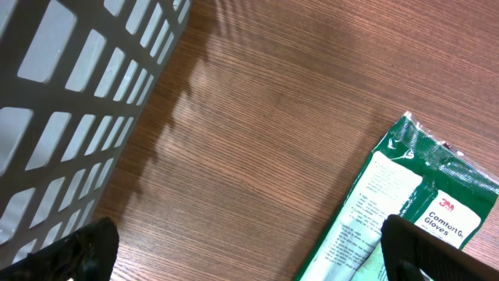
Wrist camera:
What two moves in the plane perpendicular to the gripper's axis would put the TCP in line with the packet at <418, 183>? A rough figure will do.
right 16 centimetres, down 7 centimetres
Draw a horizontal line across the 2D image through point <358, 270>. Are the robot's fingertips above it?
yes
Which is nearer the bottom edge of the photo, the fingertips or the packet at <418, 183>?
the fingertips
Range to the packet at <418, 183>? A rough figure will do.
about 24 centimetres
